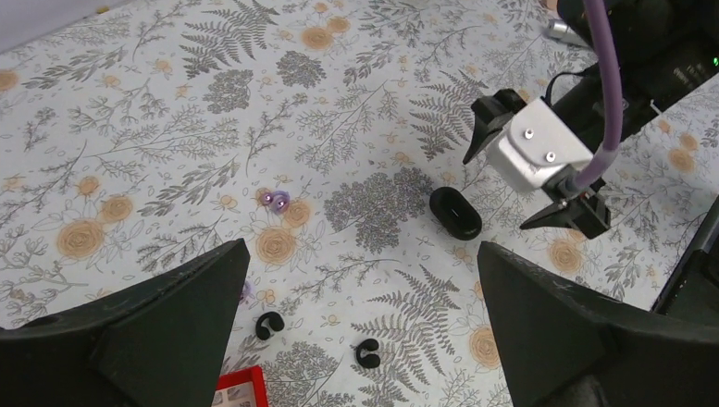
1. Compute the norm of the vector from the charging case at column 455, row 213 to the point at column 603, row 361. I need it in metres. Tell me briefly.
Best guess: 0.365 metres.
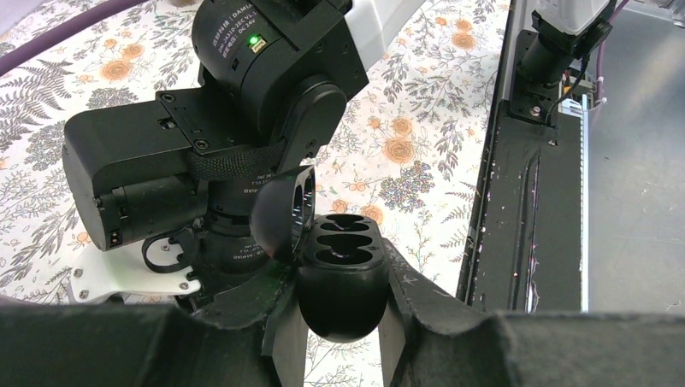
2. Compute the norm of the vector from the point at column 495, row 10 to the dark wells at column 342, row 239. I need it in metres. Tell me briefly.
Best guess: 0.685 metres.
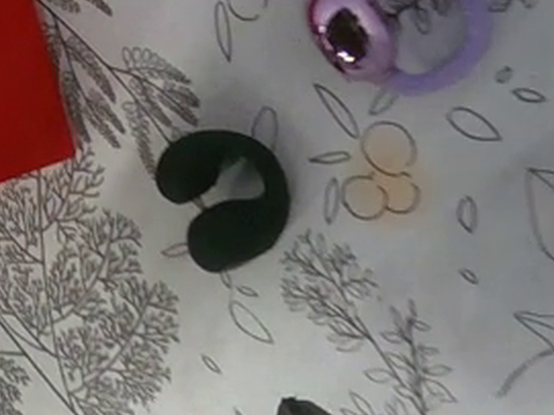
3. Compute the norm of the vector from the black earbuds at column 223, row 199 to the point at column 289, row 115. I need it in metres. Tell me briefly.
Best guess: 0.021 metres.
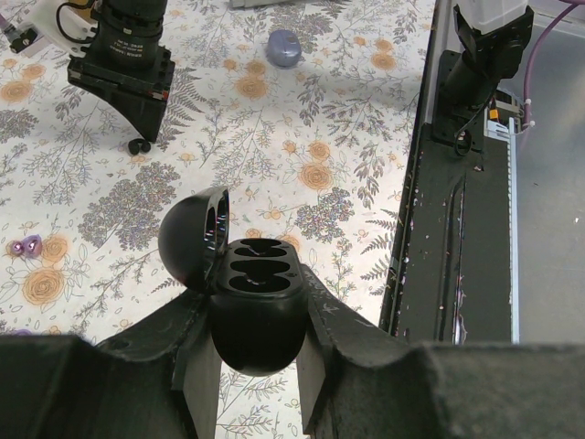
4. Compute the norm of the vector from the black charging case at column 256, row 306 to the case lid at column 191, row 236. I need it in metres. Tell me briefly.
Best guess: 0.031 metres.
